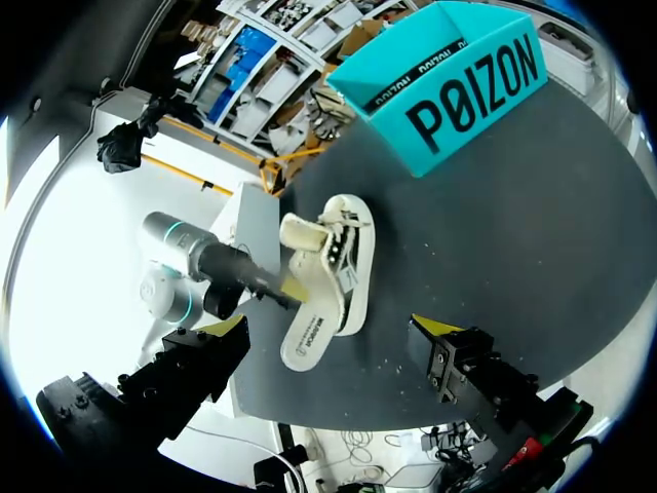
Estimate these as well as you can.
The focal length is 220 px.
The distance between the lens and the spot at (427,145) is 29 cm.
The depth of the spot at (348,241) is 35 cm.
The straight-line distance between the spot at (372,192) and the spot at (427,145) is 16 cm.
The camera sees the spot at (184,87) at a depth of 168 cm.
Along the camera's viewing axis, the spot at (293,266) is 36 cm out.
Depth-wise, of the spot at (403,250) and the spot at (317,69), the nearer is the spot at (403,250).
